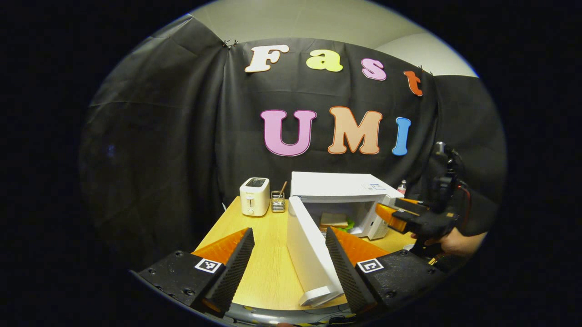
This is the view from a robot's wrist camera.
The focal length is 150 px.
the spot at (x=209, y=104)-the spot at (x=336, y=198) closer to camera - the spot at (x=336, y=198)
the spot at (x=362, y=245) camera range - 9.7 centimeters
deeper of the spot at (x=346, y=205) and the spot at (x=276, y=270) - the spot at (x=346, y=205)
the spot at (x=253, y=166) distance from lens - 83.0 centimeters
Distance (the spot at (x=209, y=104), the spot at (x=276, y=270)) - 90.7 centimeters
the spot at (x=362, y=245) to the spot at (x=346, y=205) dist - 50.1 centimeters
